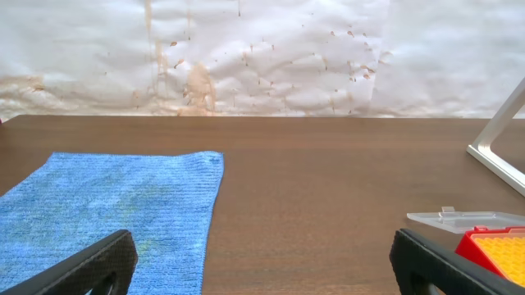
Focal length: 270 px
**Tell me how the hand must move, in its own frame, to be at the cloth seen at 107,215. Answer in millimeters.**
202 mm left, 153 mm down, 181 mm forward

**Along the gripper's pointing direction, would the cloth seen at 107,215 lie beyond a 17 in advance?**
no

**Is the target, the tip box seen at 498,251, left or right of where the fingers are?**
right

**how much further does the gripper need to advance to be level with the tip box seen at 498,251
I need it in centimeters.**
11.6 cm

